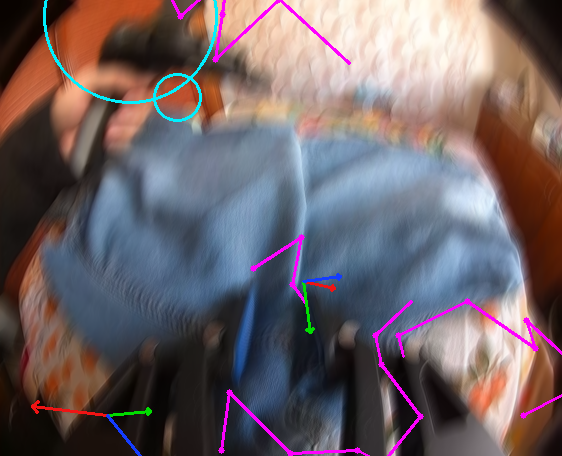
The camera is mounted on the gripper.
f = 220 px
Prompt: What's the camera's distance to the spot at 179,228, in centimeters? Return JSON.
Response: {"result_cm": 15}

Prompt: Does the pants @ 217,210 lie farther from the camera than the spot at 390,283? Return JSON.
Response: {"result": true}

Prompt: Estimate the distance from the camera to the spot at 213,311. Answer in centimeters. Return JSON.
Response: {"result_cm": 12}

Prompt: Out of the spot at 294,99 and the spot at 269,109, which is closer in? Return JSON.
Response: {"result": "spot at 269,109"}

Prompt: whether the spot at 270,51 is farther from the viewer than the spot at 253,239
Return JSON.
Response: {"result": true}

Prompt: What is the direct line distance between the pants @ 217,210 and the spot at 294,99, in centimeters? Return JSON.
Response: {"result_cm": 202}

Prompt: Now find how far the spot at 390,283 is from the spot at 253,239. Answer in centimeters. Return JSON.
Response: {"result_cm": 9}

